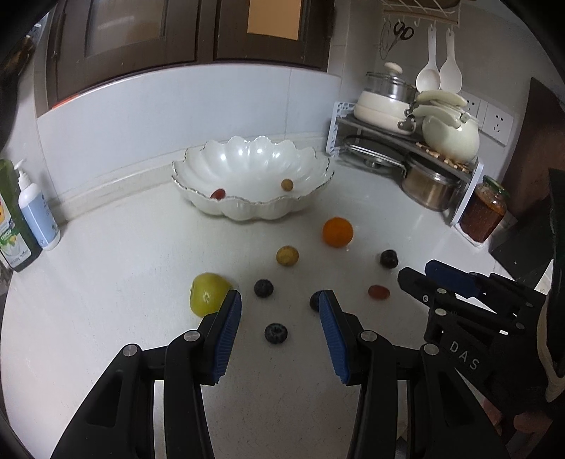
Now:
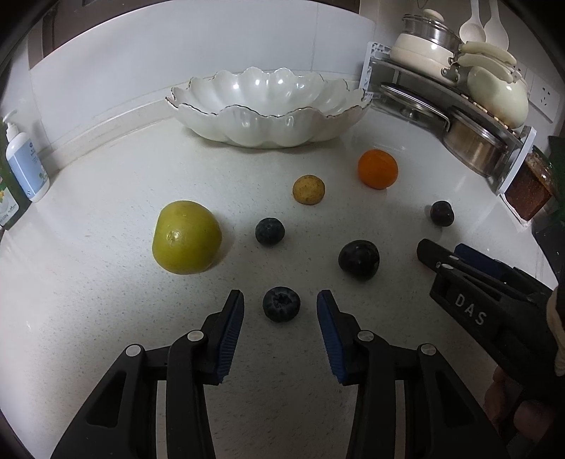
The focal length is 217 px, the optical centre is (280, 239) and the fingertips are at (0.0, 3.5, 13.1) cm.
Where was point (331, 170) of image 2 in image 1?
[303, 235]
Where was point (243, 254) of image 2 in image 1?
[247, 304]
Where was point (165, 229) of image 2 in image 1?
[201, 292]
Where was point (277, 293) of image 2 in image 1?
[273, 326]
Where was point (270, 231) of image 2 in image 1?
[264, 288]
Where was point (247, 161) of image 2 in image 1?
[239, 231]
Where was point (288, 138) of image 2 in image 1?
[271, 214]
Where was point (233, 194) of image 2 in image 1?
[232, 261]
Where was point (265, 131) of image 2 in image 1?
[254, 211]
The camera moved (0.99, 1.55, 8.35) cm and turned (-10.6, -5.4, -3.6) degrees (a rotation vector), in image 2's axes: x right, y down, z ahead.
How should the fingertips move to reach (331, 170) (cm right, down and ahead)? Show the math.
Same point in image 1: (303, 235)
Lens distortion: too large to triangulate
Estimated depth ≈ 22.8 cm
Right of the camera ≈ 5.7 cm
Down from the camera ≈ -7.7 cm
From the fingertips = (right, down, depth) − fingertips = (5.7, -7.7, 22.8) − (0.0, 3.5, 13.1) = (5.7, -11.2, 9.7) cm
Would the fingertips close on that exact spot? no
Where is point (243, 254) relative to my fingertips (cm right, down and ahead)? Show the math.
Same point in image 1: (247, 304)
Lens distortion: too large to triangulate
Estimated depth ≈ 15.7 cm
Right of the camera = (x − centre x) × depth / focal length = (243 − 280) × 15.7 / 217 = -2.7 cm
Down from the camera = (y − centre y) × depth / focal length = (254 − 239) × 15.7 / 217 = 1.1 cm
From the fingertips = (right, down, depth) − fingertips = (-2.7, 1.1, 15.7) − (0.0, 3.5, 13.1) = (-2.7, -2.4, 2.6) cm
Would the fingertips close on that exact spot? no
